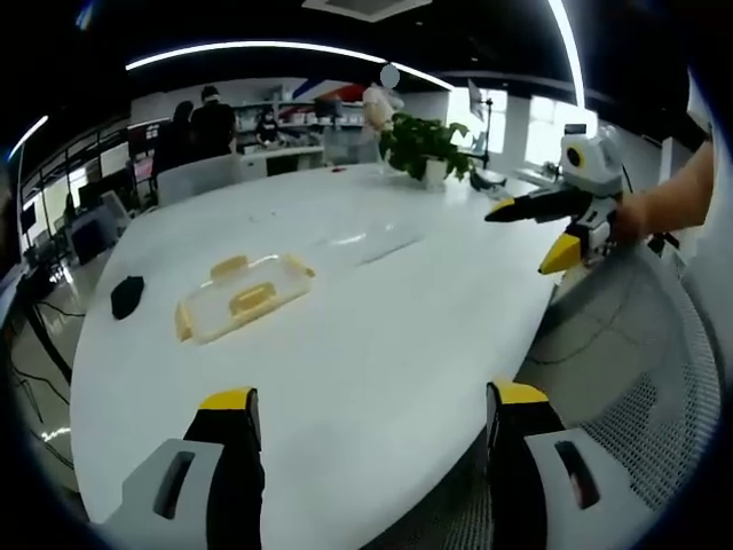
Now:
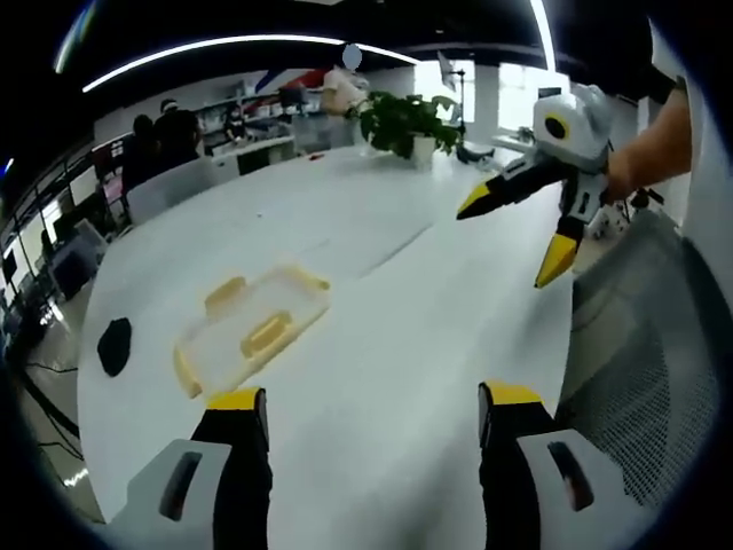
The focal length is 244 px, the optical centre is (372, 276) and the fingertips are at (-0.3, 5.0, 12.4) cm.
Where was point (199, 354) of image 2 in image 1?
[197, 309]
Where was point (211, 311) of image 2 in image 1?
[214, 279]
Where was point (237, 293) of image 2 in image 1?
[238, 269]
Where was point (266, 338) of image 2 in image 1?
[251, 301]
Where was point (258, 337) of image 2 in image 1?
[244, 298]
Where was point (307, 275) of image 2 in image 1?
[297, 262]
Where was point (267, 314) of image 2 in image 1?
[256, 283]
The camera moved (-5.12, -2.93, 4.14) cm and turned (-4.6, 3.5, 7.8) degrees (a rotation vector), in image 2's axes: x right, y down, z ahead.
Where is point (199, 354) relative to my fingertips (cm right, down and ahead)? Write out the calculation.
Same point in image 1: (197, 309)
Lens distortion: too large to triangulate
Estimated depth ≈ 20.6 cm
Right of the camera ≈ -18.9 cm
Down from the camera ≈ 8.5 cm
From the fingertips = (right, down, depth) - fingertips = (-18.9, 8.5, 20.6) - (-0.3, 5.0, 12.4) = (-18.6, 3.5, 8.2) cm
Between the fingers? no
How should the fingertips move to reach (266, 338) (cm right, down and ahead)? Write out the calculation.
Same point in image 1: (251, 301)
Lens distortion: small
Corrected for the turn = (251, 301) rotated by (4.6, -3.5, -7.8) degrees = (236, 299)
Parallax in y = 299 - 338 = -39 px
Pixels from centre = 299 - 276 = 23 px
Depth = (focal length · move down - pixels from centre · move ahead) / parallax = (244 · (-2.93) - 23 · 4.14) / (-39) = (-714.92 - 95.22) / (-39) = -810.14 / (-39) = 20.8 cm
Right of the camera ≈ -10.0 cm
Down from the camera ≈ 5.9 cm
From the fingertips = (right, down, depth) - fingertips = (-10.0, 5.9, 20.8) - (-0.3, 5.0, 12.4) = (-9.7, 0.9, 8.4) cm
Between the fingers? no
